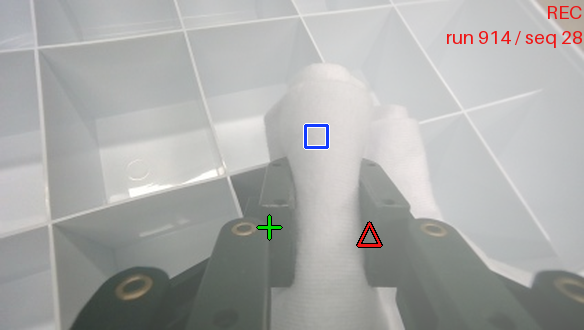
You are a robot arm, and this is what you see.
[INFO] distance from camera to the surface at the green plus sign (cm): 7.9
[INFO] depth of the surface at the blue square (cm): 9.7
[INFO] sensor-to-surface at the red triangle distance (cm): 8.1
